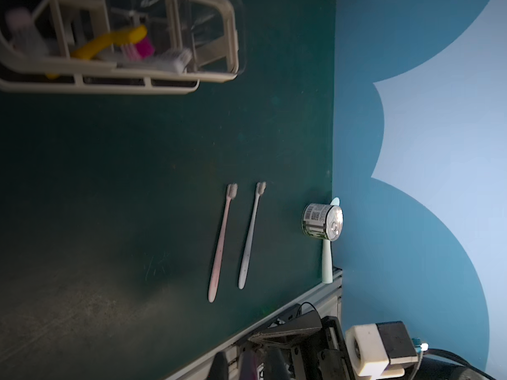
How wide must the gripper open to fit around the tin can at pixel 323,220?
The estimated width of the tin can at pixel 323,220 is 9.1 centimeters.

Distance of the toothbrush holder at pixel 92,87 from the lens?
Along the camera's viewing axis, the toothbrush holder at pixel 92,87 is 29.7 centimeters out.

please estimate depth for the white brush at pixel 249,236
Judging by eye, the white brush at pixel 249,236 is 51.0 centimeters from the camera.

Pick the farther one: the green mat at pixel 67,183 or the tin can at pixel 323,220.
Of the green mat at pixel 67,183 and the tin can at pixel 323,220, the more distant from the viewpoint is the tin can.

